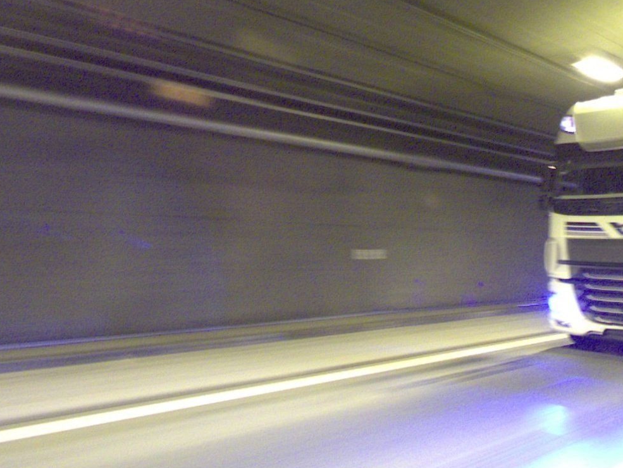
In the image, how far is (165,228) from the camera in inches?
407

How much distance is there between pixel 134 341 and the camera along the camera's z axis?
9179mm

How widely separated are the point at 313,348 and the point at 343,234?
13.7 ft

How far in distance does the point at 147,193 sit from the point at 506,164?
11395 mm

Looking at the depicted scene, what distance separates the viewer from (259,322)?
11644mm

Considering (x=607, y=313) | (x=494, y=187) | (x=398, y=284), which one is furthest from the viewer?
(x=494, y=187)

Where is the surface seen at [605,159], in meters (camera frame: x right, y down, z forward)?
(4.39, -1.07, 9.81)

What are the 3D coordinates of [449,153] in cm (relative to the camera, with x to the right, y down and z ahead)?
(346, -195, 1622)

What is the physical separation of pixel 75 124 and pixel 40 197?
4.01 ft

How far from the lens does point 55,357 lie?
26.0 feet

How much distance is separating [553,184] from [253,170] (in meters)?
5.16

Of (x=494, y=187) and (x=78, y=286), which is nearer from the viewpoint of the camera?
(x=78, y=286)

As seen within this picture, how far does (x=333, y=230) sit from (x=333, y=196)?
27.3 inches

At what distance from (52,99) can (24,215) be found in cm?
165

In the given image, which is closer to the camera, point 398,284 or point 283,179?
point 283,179

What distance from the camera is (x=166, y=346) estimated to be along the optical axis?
29.8 ft

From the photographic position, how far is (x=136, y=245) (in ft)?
32.6

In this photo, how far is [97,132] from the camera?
31.4ft

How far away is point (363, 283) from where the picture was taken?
1376 centimetres

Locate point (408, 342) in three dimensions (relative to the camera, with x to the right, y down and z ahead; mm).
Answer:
(1588, 1710, 10429)

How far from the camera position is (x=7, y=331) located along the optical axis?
8456 mm

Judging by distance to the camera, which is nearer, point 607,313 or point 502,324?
point 607,313

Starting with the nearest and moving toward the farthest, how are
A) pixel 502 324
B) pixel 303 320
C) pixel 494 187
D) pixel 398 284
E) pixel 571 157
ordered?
1. pixel 571 157
2. pixel 303 320
3. pixel 502 324
4. pixel 398 284
5. pixel 494 187
